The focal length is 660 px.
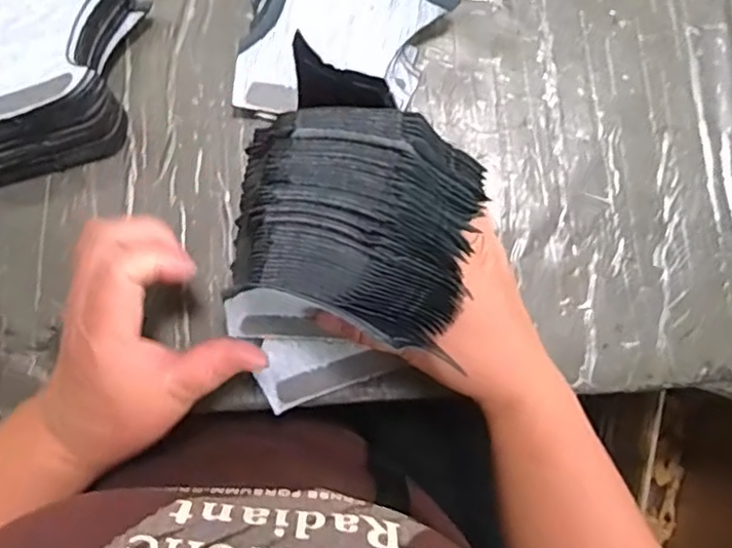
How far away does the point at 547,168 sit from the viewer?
1.390 feet

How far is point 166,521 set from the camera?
0.939 ft

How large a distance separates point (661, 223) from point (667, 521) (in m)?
0.800

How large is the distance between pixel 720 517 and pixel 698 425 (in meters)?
0.138

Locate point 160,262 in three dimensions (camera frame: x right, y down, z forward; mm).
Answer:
(-100, -7, 321)

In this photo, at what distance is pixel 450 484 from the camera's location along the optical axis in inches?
20.30

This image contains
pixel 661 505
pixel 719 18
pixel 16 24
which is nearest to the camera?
pixel 16 24

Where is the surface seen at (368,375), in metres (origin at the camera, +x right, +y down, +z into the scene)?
(0.001, 0.059, 0.403)

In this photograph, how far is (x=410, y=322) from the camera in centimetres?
32.5

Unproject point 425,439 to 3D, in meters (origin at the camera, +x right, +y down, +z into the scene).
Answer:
(0.048, 0.131, 0.541)

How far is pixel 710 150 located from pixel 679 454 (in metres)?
0.769

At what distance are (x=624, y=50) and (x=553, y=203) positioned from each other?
0.374ft

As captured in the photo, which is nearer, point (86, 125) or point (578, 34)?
point (86, 125)

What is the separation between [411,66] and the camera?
0.422 metres

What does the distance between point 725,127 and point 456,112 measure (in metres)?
0.171

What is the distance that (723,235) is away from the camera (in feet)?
1.364

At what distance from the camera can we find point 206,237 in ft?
1.374

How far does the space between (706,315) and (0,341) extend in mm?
436

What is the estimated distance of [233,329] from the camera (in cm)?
37.8

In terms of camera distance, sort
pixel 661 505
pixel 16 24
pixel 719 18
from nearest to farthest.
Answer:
pixel 16 24
pixel 719 18
pixel 661 505

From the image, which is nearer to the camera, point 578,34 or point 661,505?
point 578,34

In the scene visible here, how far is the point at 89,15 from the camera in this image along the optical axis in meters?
0.385

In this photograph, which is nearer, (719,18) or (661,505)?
(719,18)
